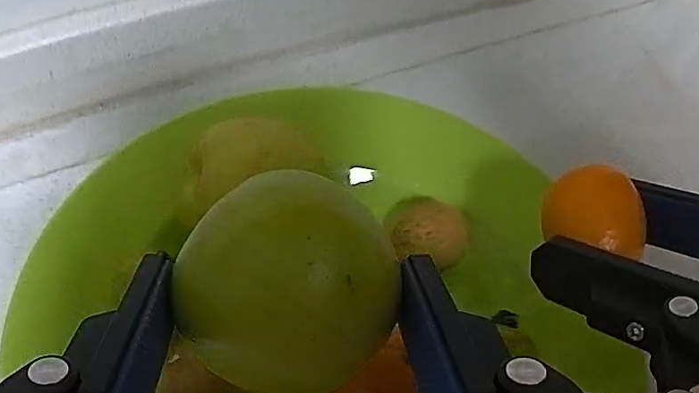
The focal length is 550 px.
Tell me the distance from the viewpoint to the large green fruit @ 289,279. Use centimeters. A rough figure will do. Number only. 10
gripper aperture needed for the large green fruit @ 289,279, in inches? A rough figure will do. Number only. 2
